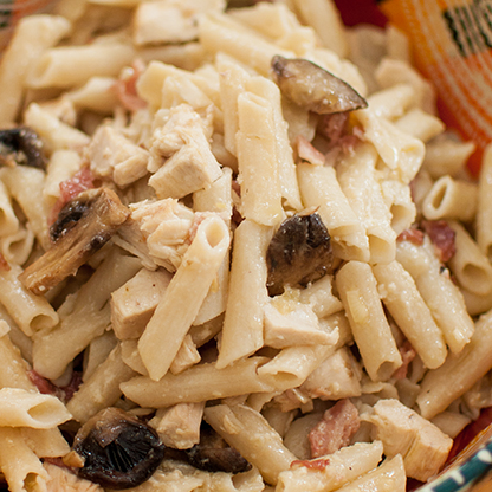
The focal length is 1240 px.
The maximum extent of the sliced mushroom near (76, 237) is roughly 49 millimetres.
